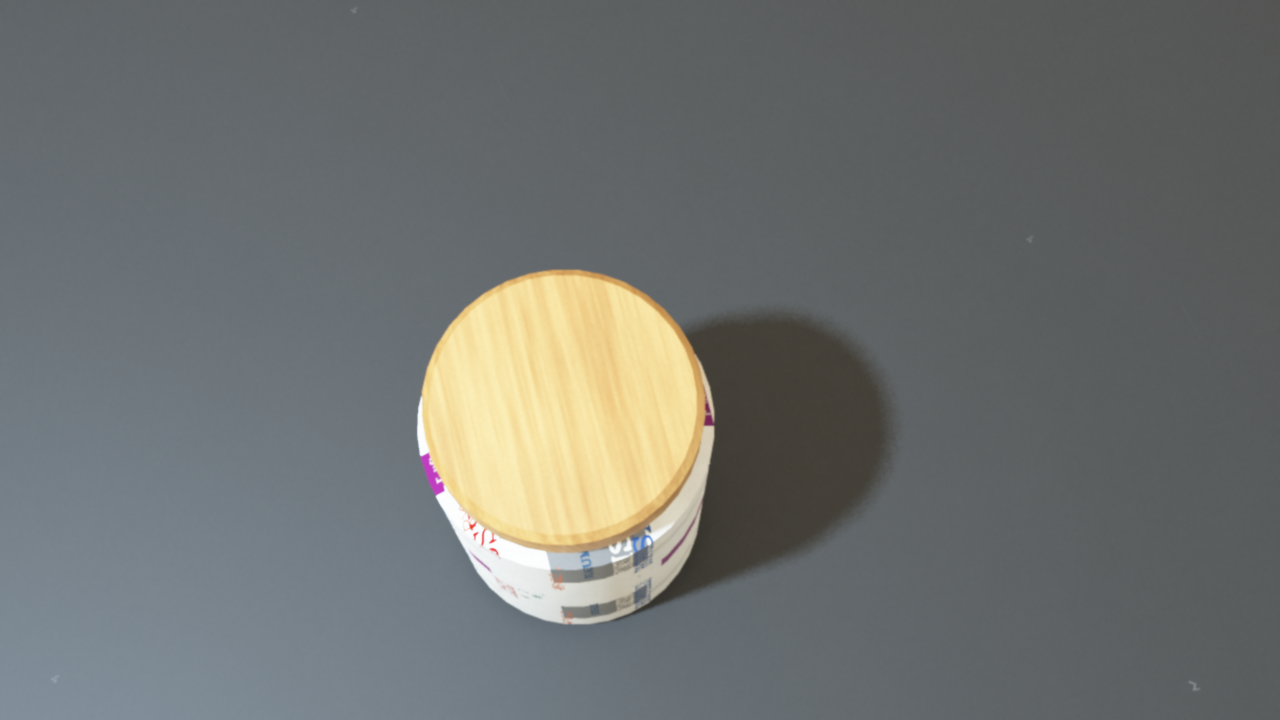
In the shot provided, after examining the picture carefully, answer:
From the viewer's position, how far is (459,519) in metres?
0.430

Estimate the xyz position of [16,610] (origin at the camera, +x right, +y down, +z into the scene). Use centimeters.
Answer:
(-18.2, 7.3, 53.1)

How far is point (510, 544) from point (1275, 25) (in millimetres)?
319

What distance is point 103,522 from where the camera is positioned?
1.765 feet

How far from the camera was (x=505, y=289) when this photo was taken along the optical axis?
0.426 m

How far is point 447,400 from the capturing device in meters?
0.419

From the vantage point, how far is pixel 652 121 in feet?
1.879

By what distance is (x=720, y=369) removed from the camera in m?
0.551

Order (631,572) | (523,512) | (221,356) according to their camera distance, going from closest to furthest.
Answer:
(523,512), (631,572), (221,356)

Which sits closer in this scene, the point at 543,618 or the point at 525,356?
the point at 525,356

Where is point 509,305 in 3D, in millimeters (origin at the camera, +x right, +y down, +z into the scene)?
(-31, -13, 425)

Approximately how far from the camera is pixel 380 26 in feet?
1.908

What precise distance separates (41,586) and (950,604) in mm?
267

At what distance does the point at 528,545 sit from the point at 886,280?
0.610 feet

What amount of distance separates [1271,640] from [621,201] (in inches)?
9.19

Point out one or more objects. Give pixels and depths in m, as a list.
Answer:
- jar (568,443): 0.416 m

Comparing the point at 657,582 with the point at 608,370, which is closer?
the point at 608,370

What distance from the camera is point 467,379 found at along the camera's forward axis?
0.420 meters
